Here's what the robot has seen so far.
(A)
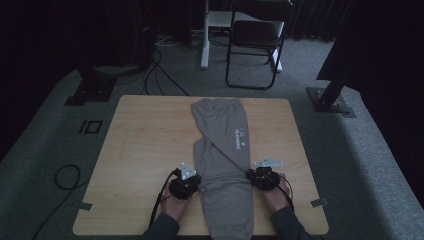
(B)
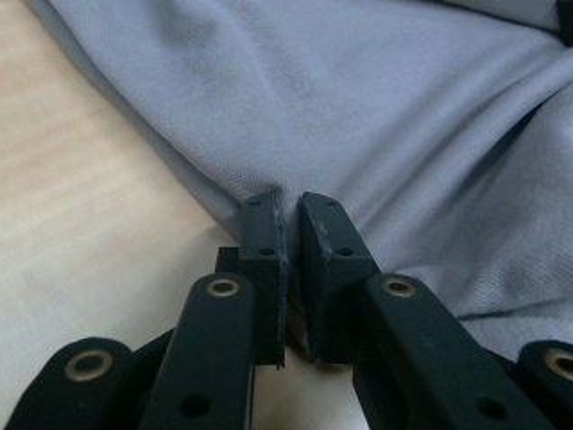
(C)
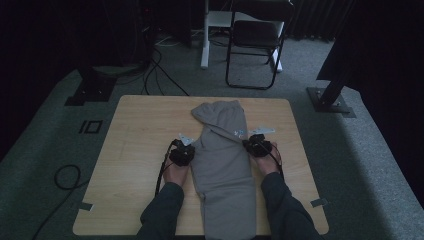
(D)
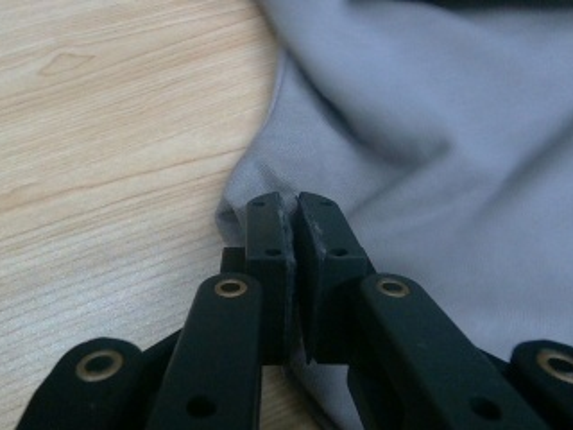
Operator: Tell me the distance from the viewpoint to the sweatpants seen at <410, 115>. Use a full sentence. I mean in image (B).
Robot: The photo places the sweatpants seen at <410, 115> at a depth of 152 mm.
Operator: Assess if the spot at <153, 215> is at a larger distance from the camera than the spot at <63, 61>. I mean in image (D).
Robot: Nope.
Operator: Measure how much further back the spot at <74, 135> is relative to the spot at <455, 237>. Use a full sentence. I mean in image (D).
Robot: Relative to the camera, the spot at <74, 135> is deeper than the spot at <455, 237> by 26 mm.
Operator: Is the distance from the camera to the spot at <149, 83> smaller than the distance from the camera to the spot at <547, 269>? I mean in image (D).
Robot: Nope.
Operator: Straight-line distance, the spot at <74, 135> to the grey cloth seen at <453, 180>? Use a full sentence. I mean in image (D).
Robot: distance from the spot at <74, 135> to the grey cloth seen at <453, 180> is roughly 126 mm
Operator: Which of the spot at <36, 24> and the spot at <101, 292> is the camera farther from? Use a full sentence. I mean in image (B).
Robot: Measured from the camera, the farther of the spot at <36, 24> and the spot at <101, 292> is the spot at <36, 24>.
